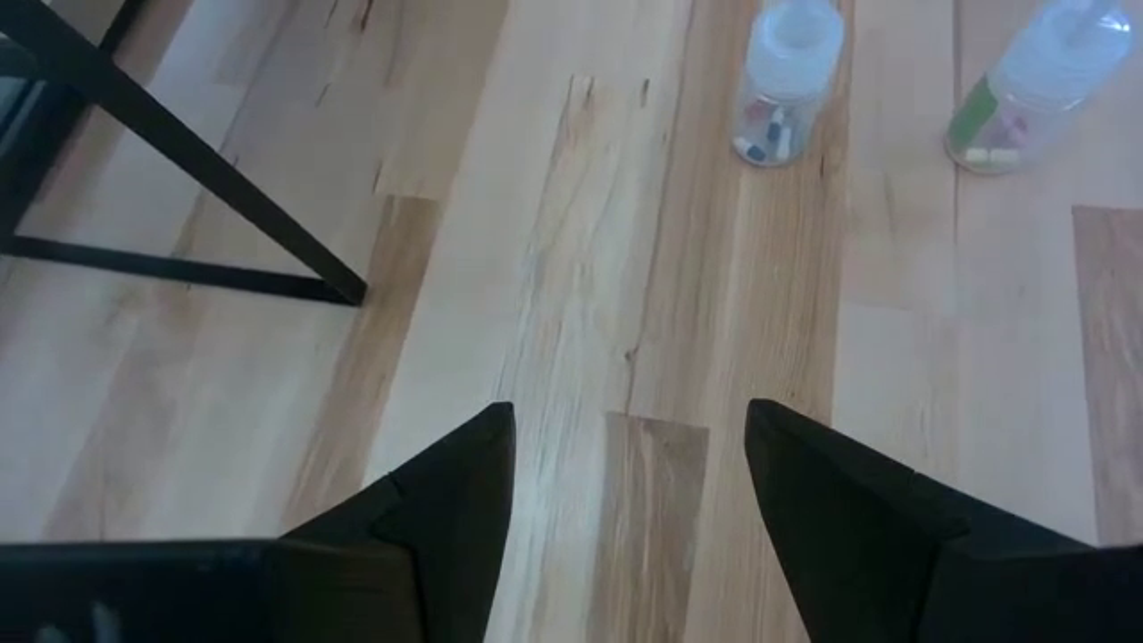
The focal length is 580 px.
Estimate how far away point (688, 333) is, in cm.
23.8
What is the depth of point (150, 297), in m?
0.276
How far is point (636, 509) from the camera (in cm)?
21.8
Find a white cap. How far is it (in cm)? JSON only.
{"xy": [799, 27], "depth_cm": 20.7}
